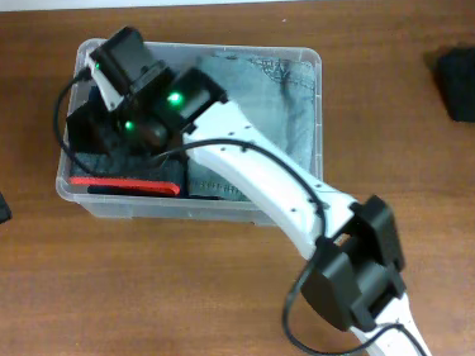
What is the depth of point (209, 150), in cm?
56.6
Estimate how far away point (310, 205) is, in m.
0.529
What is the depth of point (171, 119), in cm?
57.6
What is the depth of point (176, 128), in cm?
57.1
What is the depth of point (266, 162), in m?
0.550
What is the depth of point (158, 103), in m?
0.586
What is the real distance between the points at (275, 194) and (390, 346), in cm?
21.1
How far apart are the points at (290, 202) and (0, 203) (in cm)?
35.6
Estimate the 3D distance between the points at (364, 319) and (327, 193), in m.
0.132
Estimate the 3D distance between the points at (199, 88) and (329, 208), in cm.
18.2
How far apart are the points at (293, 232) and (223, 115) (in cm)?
13.4
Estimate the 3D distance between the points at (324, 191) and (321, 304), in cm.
11.8
